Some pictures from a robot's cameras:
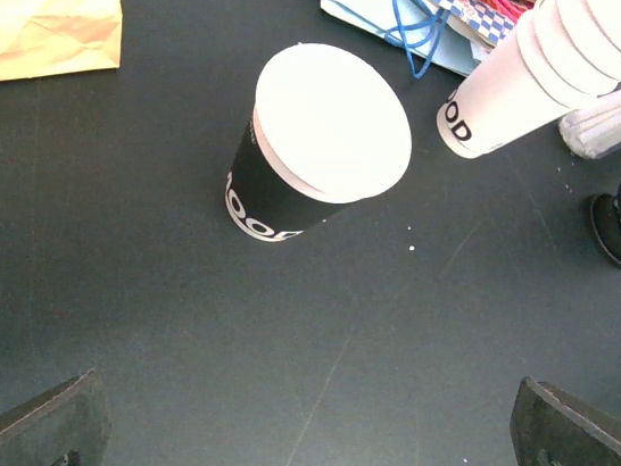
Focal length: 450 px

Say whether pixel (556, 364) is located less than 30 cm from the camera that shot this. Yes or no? no
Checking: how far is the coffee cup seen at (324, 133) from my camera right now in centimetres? 22.1 cm
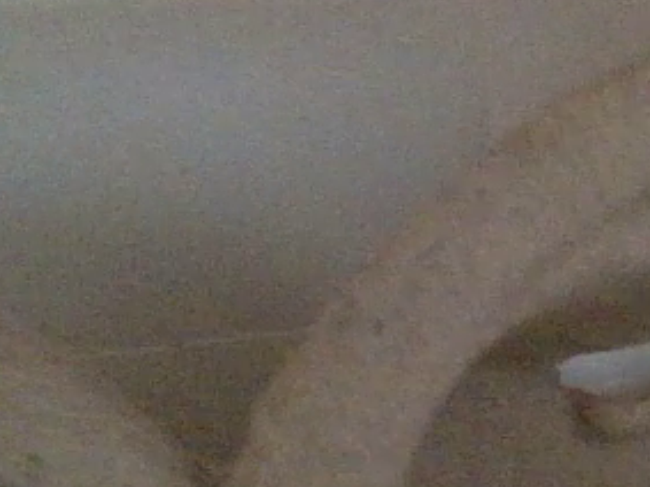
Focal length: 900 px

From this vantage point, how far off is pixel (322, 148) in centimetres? 9.5 cm
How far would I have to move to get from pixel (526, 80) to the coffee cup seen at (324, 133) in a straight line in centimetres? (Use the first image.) 20.3 cm
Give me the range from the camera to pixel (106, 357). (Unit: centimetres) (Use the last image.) 9.7 cm
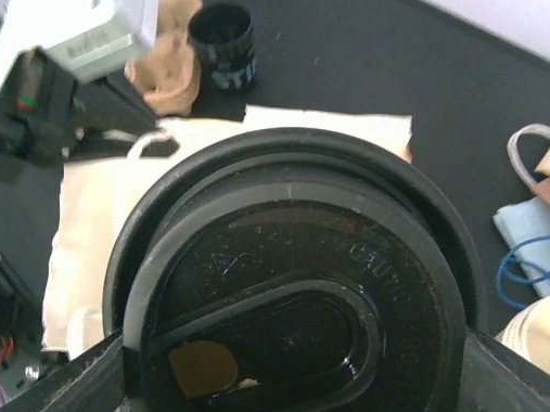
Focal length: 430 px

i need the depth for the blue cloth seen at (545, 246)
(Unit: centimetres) 47.0 cm
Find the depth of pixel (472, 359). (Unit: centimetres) 7.8 cm
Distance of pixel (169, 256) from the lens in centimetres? 8.3 cm
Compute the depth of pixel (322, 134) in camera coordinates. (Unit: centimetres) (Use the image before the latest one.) 9.5 cm
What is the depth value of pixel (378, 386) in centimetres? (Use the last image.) 9.0 cm
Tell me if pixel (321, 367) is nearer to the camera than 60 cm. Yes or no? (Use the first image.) yes
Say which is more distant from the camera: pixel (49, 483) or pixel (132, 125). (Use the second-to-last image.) pixel (132, 125)
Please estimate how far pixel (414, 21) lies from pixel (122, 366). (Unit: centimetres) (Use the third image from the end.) 40.3 cm
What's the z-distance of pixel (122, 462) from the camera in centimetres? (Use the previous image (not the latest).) 6.3 cm
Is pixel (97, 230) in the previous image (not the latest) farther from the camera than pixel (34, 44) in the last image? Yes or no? no
